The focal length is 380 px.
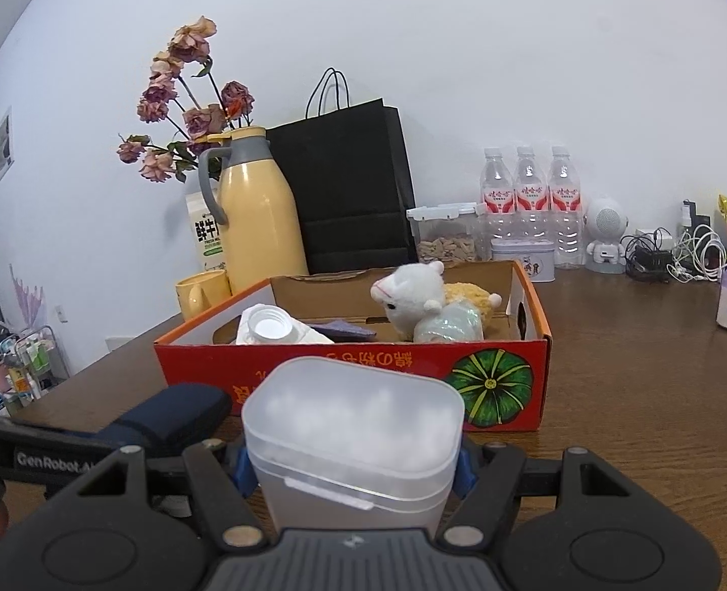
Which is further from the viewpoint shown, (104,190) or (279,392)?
(104,190)

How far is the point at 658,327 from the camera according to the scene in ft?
1.105

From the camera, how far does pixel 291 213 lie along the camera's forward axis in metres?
0.607

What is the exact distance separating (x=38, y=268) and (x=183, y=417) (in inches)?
72.28

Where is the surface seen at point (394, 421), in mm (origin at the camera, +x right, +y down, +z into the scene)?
(8, 32, 93)

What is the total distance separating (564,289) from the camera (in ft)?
1.667

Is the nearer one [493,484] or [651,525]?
[651,525]

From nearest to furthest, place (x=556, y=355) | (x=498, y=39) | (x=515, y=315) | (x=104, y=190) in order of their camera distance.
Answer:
(x=556, y=355), (x=515, y=315), (x=498, y=39), (x=104, y=190)

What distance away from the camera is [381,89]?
26.43 inches

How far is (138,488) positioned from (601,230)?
0.703m

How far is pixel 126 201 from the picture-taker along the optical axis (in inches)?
38.61

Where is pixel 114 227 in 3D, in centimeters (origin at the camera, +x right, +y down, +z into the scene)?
(-81.0, -24.7, 102.7)

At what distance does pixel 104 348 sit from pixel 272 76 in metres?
1.206

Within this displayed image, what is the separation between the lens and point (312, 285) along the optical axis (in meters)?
0.493

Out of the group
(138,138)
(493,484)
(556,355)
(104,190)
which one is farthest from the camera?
(104,190)

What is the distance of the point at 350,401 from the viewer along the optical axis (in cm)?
9.8

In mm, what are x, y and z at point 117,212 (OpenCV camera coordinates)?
(-784, -292, 1005)

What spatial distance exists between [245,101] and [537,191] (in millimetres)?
525

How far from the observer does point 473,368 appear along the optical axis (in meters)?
0.222

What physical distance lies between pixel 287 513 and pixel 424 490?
4.3 cm

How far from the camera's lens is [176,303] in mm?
1021

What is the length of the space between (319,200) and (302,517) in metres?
0.632

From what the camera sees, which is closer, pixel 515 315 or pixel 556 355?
pixel 556 355
